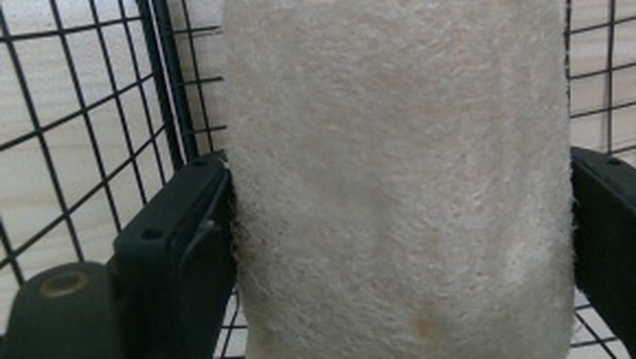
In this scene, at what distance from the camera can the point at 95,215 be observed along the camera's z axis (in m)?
0.146

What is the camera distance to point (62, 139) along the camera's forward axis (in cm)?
13.7

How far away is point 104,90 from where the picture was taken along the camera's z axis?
0.132m

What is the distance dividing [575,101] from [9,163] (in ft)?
0.535

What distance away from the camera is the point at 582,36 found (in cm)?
12.7

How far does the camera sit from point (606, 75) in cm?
13.1

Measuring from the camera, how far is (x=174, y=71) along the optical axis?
126 mm

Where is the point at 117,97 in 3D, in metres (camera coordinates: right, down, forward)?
(-0.039, -0.016, 0.096)

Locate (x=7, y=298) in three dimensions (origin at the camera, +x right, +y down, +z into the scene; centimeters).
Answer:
(-9.5, 3.6, 15.6)

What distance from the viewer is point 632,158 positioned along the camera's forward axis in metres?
0.140

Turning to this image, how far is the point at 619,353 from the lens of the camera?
16.7cm

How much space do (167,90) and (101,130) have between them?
2.4 cm
